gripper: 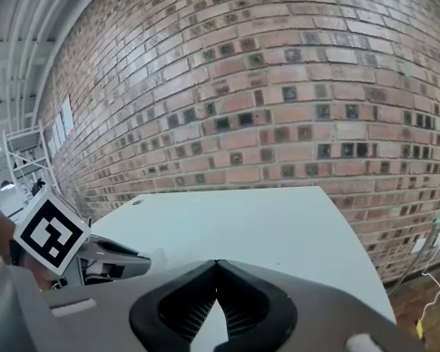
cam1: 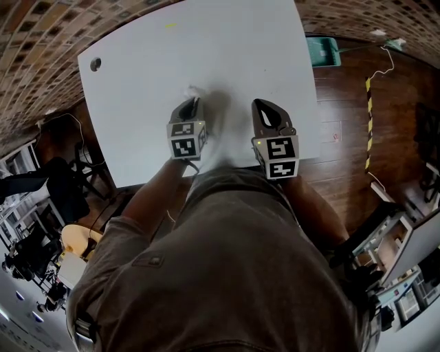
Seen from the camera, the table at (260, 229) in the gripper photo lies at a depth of 26 cm.
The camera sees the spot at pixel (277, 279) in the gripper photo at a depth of 6 cm.
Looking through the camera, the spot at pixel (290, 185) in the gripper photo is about 43 cm away.
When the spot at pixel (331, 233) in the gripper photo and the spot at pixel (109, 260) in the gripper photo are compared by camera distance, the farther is the spot at pixel (331, 233) in the gripper photo.
